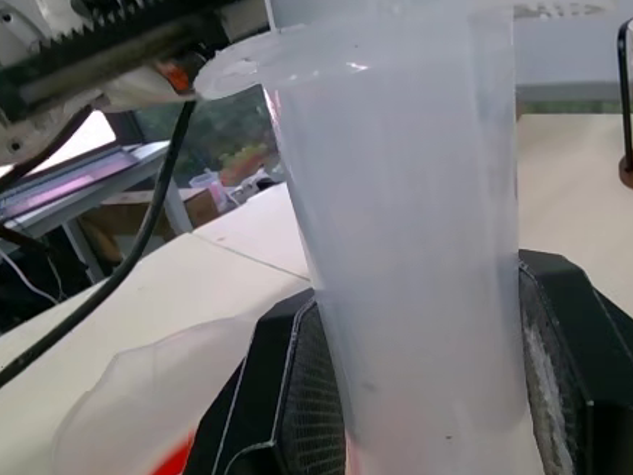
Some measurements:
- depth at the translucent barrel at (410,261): 3.2 inches.
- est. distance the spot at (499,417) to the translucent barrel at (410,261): 1.1 inches.
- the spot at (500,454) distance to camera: 3.3 inches.
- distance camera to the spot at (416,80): 3.0 inches.
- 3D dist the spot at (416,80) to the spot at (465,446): 2.2 inches.
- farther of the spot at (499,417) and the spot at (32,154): The spot at (32,154).
